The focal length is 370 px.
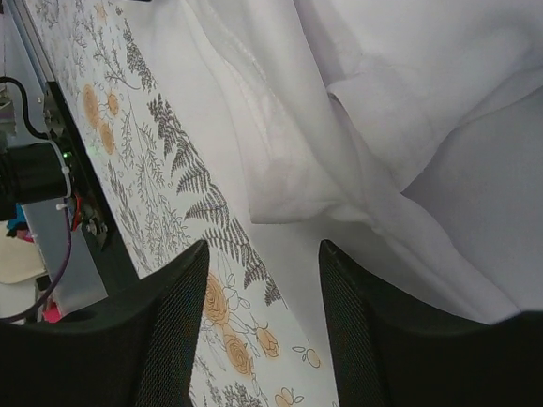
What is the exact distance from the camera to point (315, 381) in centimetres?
18.5

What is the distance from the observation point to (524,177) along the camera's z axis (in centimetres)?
9.9

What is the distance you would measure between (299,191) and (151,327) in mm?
73

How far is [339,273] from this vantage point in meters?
0.108

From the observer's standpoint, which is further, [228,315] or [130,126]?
[130,126]

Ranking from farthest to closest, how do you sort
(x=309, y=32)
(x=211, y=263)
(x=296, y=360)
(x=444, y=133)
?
1. (x=211, y=263)
2. (x=296, y=360)
3. (x=309, y=32)
4. (x=444, y=133)

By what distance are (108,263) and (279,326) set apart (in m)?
0.281

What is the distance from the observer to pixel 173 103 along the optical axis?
22.5 cm

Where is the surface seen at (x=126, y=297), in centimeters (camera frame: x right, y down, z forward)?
(-3.5, 2.3, 8.8)

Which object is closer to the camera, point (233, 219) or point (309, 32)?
point (309, 32)

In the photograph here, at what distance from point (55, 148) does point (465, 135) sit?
1.302 ft

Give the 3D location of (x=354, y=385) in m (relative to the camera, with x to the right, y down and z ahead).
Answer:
(0.020, 0.044, 0.089)

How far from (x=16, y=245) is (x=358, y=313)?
2295 millimetres

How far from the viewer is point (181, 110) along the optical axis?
219 millimetres

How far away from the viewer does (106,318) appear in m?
0.072

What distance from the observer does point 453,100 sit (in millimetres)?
106

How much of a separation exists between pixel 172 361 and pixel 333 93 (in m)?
0.091

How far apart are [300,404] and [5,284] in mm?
2128

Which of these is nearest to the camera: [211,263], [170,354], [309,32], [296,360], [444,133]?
[170,354]

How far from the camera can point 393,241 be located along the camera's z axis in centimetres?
11.5

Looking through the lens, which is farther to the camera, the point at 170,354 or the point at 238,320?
the point at 238,320

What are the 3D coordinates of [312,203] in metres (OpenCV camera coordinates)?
(0.014, 0.000, 0.129)

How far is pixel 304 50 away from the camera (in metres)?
0.117
